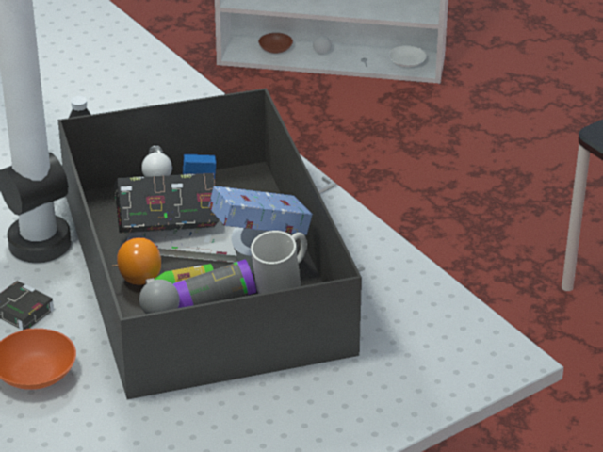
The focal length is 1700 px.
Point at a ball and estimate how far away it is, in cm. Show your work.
Location: (158, 297)
Opposite edges: (140, 299), (177, 292)
Size in the image = √((177 - 140)² + (299 - 292)²) = 38 px
Real size ≈ 6.2 cm
Distance = focal length · real size / size in the image = 1700 · 6.2 / 38 = 277.4 cm
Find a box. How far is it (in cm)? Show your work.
Location: (259, 210)
Opposite edges: (209, 204), (311, 217)
Size in the image = √((311 - 209)² + (217 - 204)²) = 103 px
Real size ≈ 17.8 cm
Distance = focal length · real size / size in the image = 1700 · 17.8 / 103 = 293.8 cm
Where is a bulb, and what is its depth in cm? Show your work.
Location: (156, 163)
Opposite edges: (143, 161), (170, 161)
Size in the image = 170 - 143 = 27 px
Real size ≈ 4.8 cm
Distance = focal length · real size / size in the image = 1700 · 4.8 / 27 = 302.2 cm
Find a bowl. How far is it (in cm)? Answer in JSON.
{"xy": [36, 358], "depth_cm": 286.3}
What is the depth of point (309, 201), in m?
3.024
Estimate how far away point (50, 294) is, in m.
3.006
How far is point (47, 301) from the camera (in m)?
2.947
